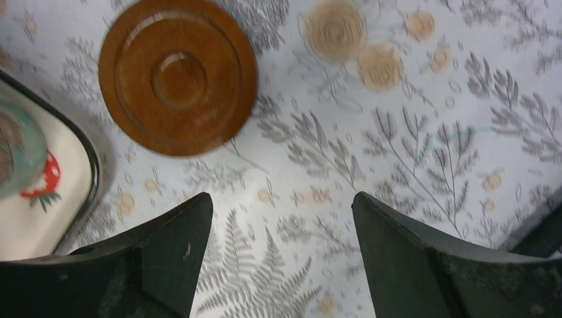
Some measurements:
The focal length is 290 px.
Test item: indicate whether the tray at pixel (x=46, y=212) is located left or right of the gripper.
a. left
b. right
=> a
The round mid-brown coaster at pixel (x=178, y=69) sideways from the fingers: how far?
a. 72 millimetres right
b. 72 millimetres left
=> b
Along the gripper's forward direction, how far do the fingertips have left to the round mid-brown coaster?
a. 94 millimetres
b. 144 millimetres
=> a
